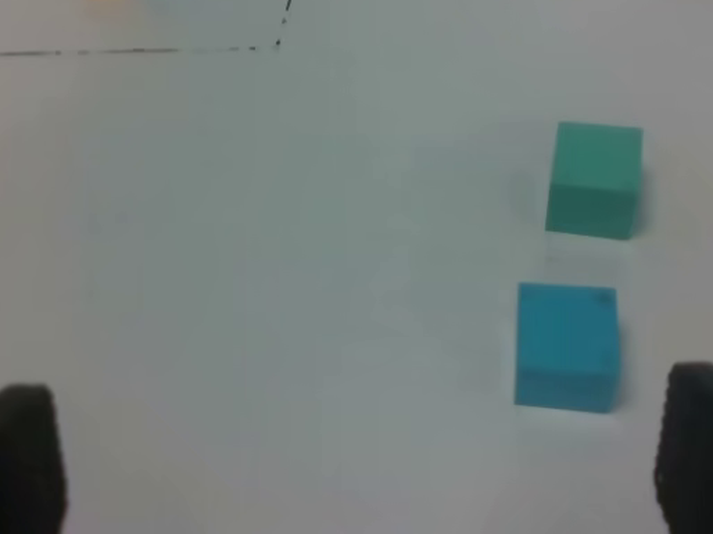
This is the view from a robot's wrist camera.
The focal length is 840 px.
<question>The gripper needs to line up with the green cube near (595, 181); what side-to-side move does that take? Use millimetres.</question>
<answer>right: 131 millimetres</answer>
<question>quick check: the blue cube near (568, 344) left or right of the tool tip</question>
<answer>right</answer>
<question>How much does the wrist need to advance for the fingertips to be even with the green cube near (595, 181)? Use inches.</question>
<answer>about 10.4 inches</answer>
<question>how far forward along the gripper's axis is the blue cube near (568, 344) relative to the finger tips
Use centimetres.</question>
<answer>about 19.7 centimetres</answer>
